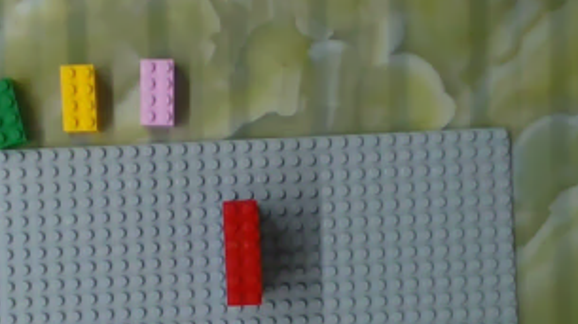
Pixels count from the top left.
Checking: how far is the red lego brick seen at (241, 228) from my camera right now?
Looks like 38 centimetres.

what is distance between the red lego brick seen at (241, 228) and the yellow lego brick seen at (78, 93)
Around 11 centimetres.

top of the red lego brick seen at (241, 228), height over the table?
It reaches 5 centimetres.

